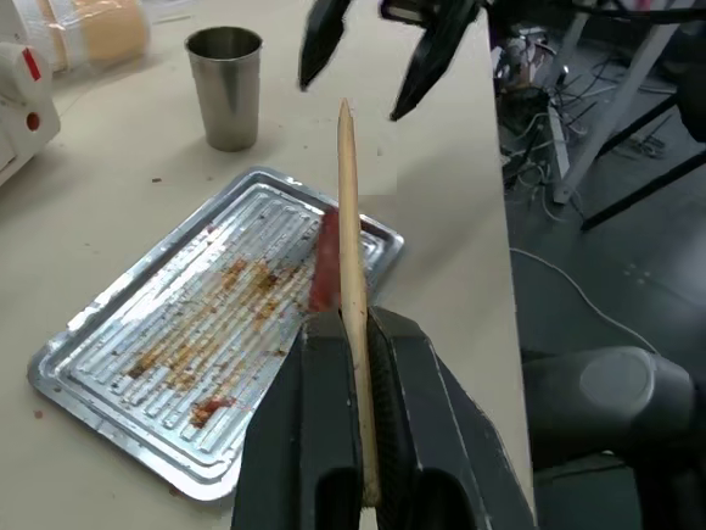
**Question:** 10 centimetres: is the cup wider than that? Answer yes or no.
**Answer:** No

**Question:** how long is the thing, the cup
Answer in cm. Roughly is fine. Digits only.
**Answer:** 10

